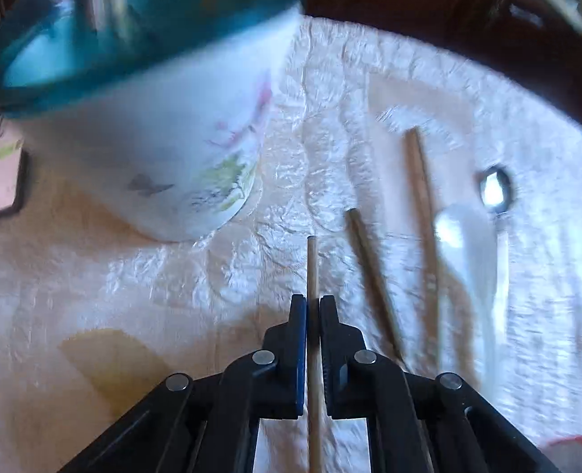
What depth does the camera see the cup @ (143,125) at? [m] Leave out the unit.
0.057
Find how much deeper the chopsticks @ (422,197) is than the thin wooden chopstick @ (313,269) in this image. [m] Leave out the unit.
0.041
Of the pale quilted cloth @ (224,269) and the spot at pixel (370,132), which sits deeper in the scene?
spot at pixel (370,132)
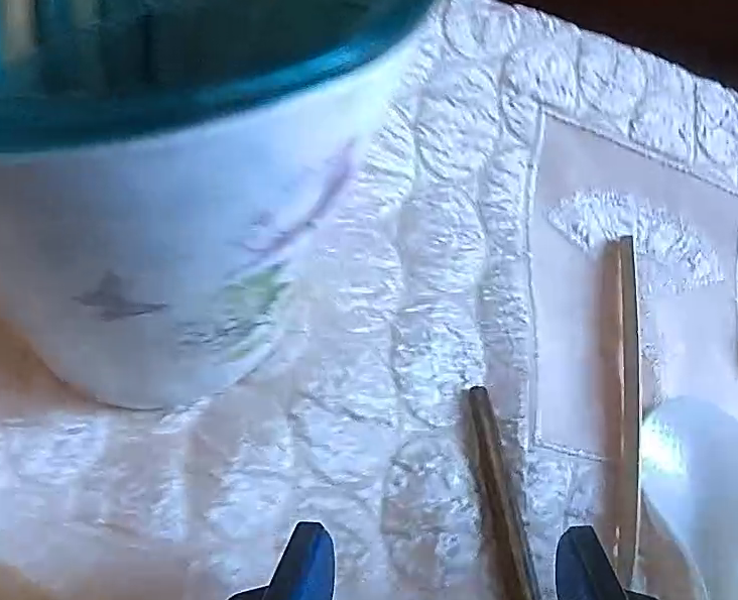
What depth does the camera see the floral cup @ (129,142) at? [m] Leave out the unit.
0.071
Find how much deeper the brown fork @ (512,535) is than the spot at pixel (317,13) in this image. [m] Leave out the unit.
0.042
Of the spot at pixel (205,489) and the spot at pixel (115,354), which sits deeper in the scene?
spot at pixel (205,489)
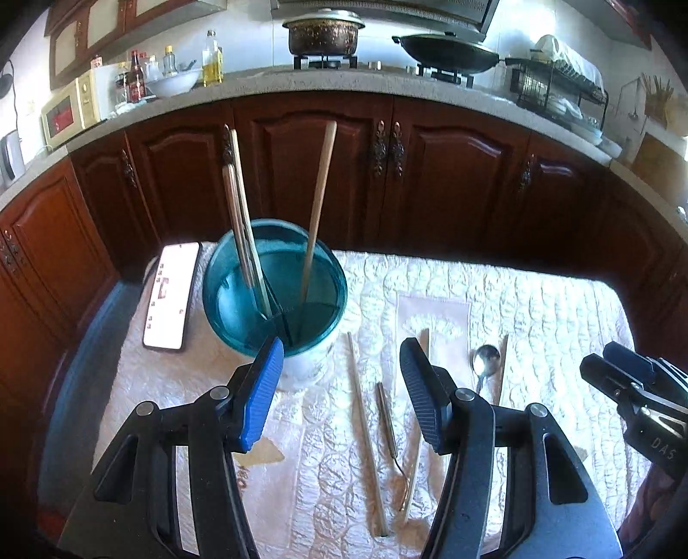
What depth does the camera see the white flowered cup @ (301,366) at? [m] Leave out the unit.
0.199
Find how much deeper the phone @ (172,297) is than the thin metal utensil @ (387,422) in this image. [m] Leave out the unit.
0.069
Of the spot at pixel (505,277) and the spot at pixel (179,370), which sits deeper in the scene?
spot at pixel (505,277)
